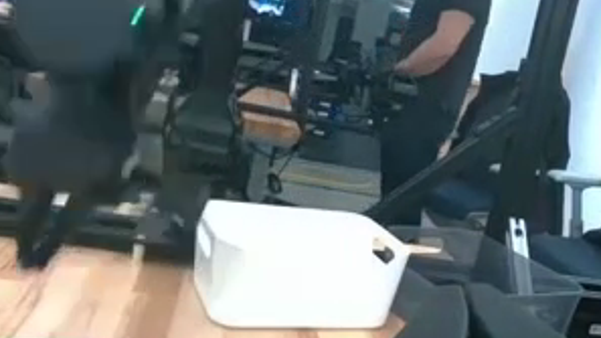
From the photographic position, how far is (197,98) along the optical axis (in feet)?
2.334

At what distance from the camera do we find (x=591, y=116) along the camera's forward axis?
13.116 ft

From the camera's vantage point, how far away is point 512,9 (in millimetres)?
4190

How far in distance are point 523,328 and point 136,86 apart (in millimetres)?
351

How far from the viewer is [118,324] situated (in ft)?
1.910

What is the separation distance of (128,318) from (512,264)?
0.406 m

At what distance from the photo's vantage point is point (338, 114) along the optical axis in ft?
9.932

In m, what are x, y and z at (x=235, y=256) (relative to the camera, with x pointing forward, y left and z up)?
(0.592, 0.054, -0.077)

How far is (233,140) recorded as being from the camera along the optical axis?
0.720m

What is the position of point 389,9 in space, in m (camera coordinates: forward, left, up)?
(4.315, -0.598, 1.055)

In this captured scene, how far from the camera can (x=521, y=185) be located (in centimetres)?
78.6

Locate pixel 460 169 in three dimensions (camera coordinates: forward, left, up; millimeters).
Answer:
(812, -203, 0)

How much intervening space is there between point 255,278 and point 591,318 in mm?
472

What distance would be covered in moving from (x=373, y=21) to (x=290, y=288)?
3917 millimetres

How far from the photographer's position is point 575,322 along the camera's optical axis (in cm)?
80.2

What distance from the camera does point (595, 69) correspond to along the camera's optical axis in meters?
3.956

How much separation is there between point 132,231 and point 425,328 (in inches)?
28.29

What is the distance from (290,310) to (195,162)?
0.196 metres
